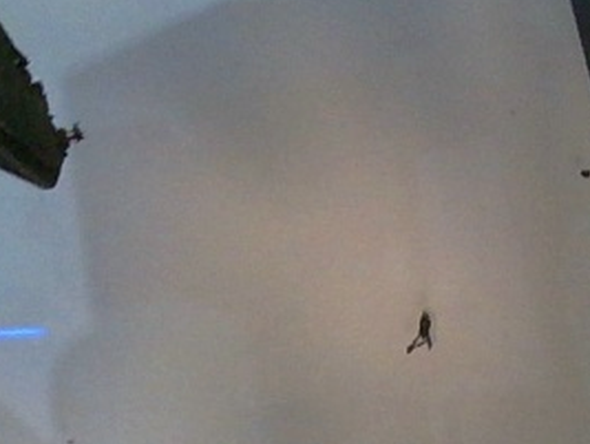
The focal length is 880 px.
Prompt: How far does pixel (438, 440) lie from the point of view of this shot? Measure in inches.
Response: 10.6 in.

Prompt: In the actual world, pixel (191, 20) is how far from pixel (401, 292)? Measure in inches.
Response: 4.5 in.

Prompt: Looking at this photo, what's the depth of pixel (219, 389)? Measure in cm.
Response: 27.0 cm.

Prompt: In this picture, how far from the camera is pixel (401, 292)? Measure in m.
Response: 0.283 m.

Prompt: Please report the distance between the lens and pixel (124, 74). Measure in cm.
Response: 30.0 cm.

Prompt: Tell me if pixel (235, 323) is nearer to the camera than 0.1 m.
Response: No.

